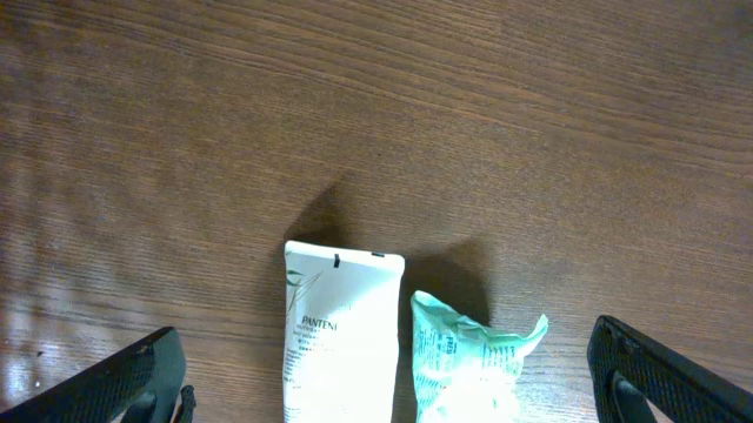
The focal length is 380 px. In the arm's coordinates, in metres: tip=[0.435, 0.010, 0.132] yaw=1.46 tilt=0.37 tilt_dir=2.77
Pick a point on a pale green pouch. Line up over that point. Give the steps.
Pale green pouch: at (468, 356)
Going straight down, the gripper lands at: (354, 256)
Offset right in the picture ~ 0.061 m
Offset up in the picture ~ -0.053 m
Picture right, in the arm's axes = (cos(yaw), sin(yaw)) = (cos(1.46), sin(1.46)) = (0.111, 0.994)
Picture up, in the arm's axes = (-sin(yaw), cos(yaw)) = (-0.994, 0.111)
Move = offset right * picture right + offset up * picture up = 0.061 * (0.111, 0.994) + (-0.053) * (-0.994, 0.111) = (0.059, 0.055) m
Target = tip + move = (0.435, 0.010) + (0.059, 0.055) = (0.494, 0.065) m
Distance to move = sqrt(0.059**2 + 0.055**2) = 0.081 m
Lined up to begin with (within 0.02 m)? 0.081 >= 0.02, so no
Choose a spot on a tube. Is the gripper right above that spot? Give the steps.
Tube: at (344, 281)
Going straight down, the gripper lands at: (354, 256)
Offset right in the picture ~ -0.006 m
Offset up in the picture ~ -0.014 m
Picture right, in the arm's axes = (cos(yaw), sin(yaw)) = (cos(1.46), sin(1.46)) = (0.111, 0.994)
Picture up, in the arm's axes = (-sin(yaw), cos(yaw)) = (-0.994, 0.111)
Move = offset right * picture right + offset up * picture up = -0.006 * (0.111, 0.994) + (-0.014) * (-0.994, 0.111) = (0.013, -0.008) m
Target = tip + move = (0.435, 0.010) + (0.013, -0.008) = (0.448, 0.002) m
Distance to move = sqrt(0.013**2 + (-0.008)**2) = 0.015 m
Lined up (within 0.02 m)? 0.015 < 0.02, so yes
